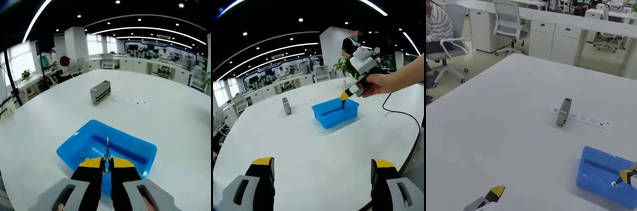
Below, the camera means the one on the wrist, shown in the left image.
Operator: So how far away from us is the small washer located at [82, 154] in this picture, in centimetres? Digits only.
Robot: 19.6
Operator: Guess how far the container located at [92, 142] is from the lens. In centimetres, please. Digits only.
Robot: 22.4
Operator: Compute the depth of the spot at pixel [43, 131] in camera coordinates. In centimetres, please. Digits only.
Robot: 27.0
Operator: At what distance from the camera does the spot at pixel [94, 159] appear, in centimetres? Digits only.
Robot: 8.7
Operator: Please determine whether the spot at pixel [97, 33] is closer to the camera than the spot at pixel [80, 104]. Return a boolean.
Robot: False
Operator: Need depth of the spot at pixel [118, 46] from the camera. In centimetres, please. Digits only.
Robot: 575.8
Operator: Which is at less depth: the spot at pixel [123, 36] or the spot at pixel [167, 121]?
Robot: spot at pixel [167, 121]
